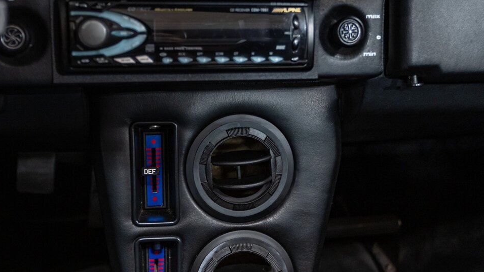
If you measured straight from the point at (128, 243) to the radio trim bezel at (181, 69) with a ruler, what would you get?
approximately 0.171 m
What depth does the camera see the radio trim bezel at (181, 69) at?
approximately 0.497 m
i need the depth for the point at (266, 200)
approximately 0.588 m
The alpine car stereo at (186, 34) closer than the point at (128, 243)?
yep
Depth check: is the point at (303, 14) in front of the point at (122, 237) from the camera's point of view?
yep
